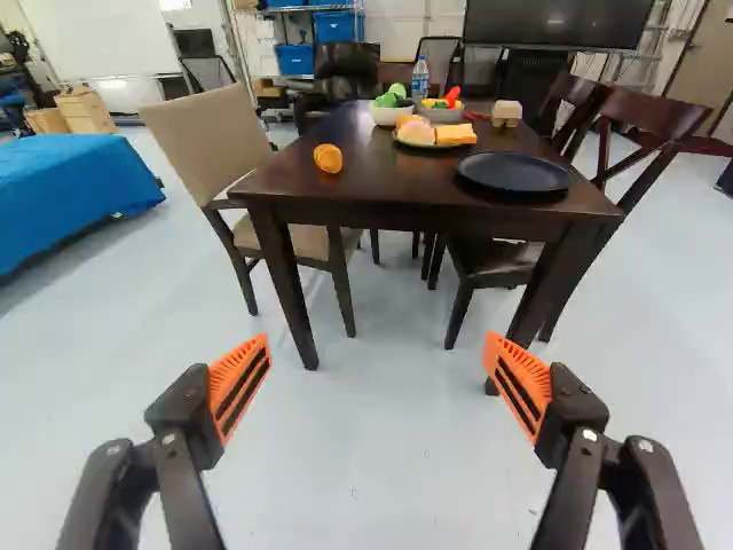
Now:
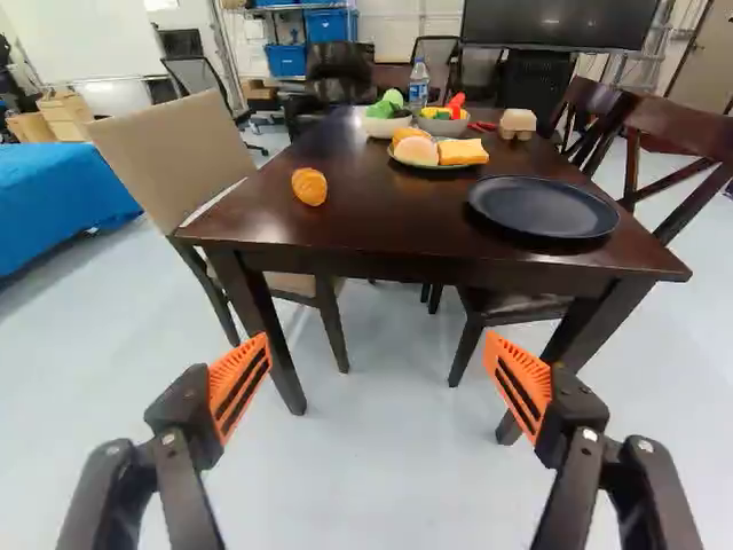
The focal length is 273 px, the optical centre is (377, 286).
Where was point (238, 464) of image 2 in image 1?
[259, 408]
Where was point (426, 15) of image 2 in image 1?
[431, 16]
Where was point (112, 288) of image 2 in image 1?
[138, 266]
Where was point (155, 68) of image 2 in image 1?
[168, 66]
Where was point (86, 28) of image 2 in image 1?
[102, 27]
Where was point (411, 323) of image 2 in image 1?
[413, 297]
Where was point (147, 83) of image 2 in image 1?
[160, 80]
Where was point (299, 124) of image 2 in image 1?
[307, 120]
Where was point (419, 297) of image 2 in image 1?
[420, 275]
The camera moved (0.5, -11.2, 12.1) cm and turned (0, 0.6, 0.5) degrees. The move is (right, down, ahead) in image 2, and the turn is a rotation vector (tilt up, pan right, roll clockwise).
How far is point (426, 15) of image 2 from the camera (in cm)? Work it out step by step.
Same point in image 1: (431, 16)
Lens distortion: small
With the camera's turn undone = (431, 16) rotated by (0, -0.6, -0.5) degrees = (426, 16)
Shift in y = 16 - 15 = 1 px, too small to triangulate
Depth ≈ 321.5 cm
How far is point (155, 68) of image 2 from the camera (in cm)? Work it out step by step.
Same point in image 1: (168, 66)
Lens distortion: too large to triangulate
Depth ≈ 362.0 cm
